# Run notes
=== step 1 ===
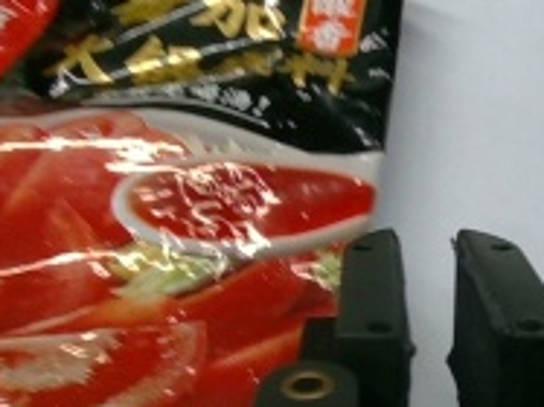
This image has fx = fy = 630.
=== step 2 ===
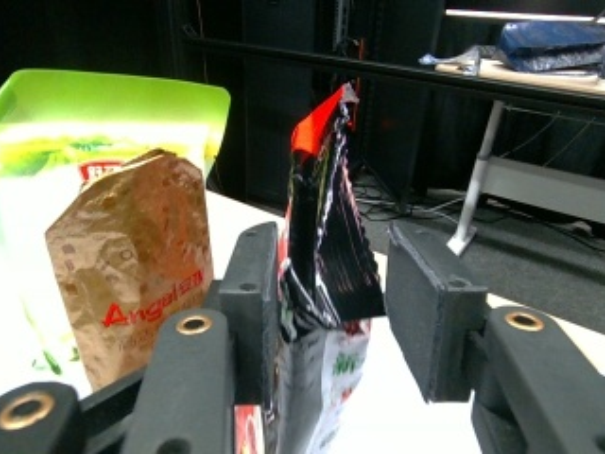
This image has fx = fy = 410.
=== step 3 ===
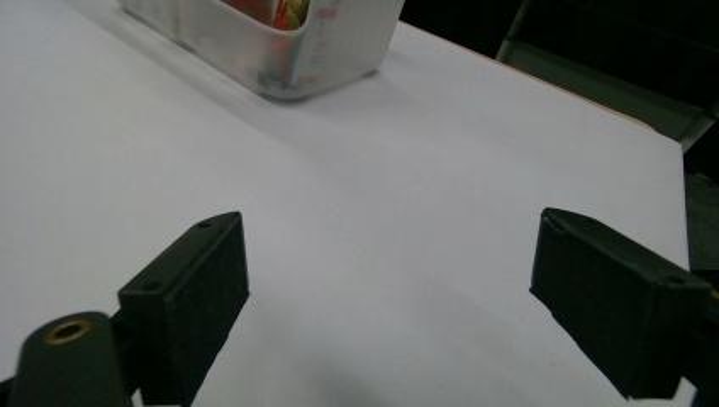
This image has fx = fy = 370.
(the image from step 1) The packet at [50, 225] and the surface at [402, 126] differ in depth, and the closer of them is the packet at [50, 225].
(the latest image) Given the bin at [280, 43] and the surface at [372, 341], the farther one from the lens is the bin at [280, 43].
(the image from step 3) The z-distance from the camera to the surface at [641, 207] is 0.256 metres.
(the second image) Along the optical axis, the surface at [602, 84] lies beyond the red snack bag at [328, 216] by 0.877 metres.
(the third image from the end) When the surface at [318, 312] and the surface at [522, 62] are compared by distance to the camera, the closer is the surface at [318, 312].
